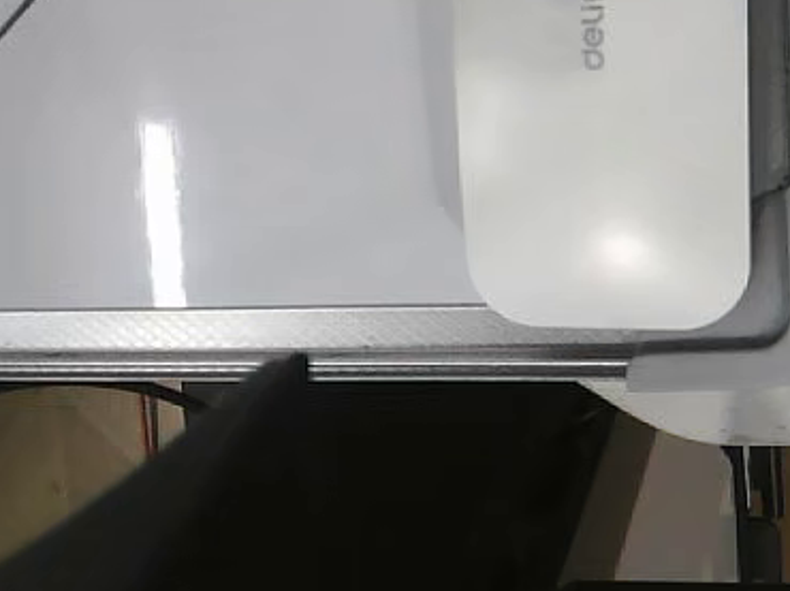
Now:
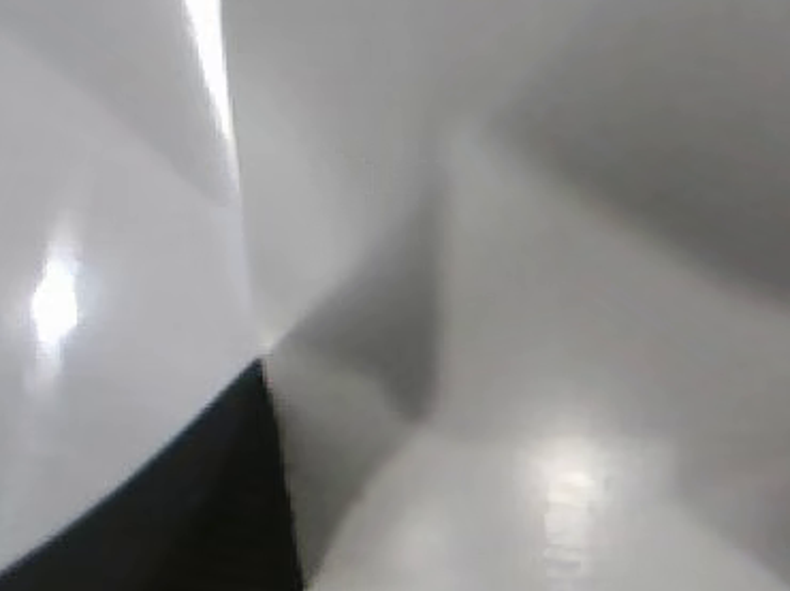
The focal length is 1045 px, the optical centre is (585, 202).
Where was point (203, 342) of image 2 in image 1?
[278, 51]
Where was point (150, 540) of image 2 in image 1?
on the gripper
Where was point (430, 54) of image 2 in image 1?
out of view
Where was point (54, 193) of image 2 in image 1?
out of view
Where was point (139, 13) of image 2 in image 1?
out of view
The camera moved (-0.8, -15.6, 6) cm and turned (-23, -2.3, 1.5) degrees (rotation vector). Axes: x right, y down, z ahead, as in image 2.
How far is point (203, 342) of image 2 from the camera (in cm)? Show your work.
Same point in image 1: (278, 51)
Lens distortion: small
With the camera's turn undone = (278, 51) rotated by (23, 2.3, -1.5) degrees = (270, -417)
Disparity in y = -417 - 342 = -759 px
Pixels from centre = -417 - 202 = -619 px
Depth = (focal length * move down - pixels from centre * move ahead) / disparity = (1045 * (-15.6) - (-619) * 6) / (-759) = (-16302 - (-3714)) / (-759) = -12588 / (-759) = 16.6 cm
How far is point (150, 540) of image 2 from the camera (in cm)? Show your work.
Same point in image 1: it moves with the camera, so can't triangulate
Depth: about 8.1 cm
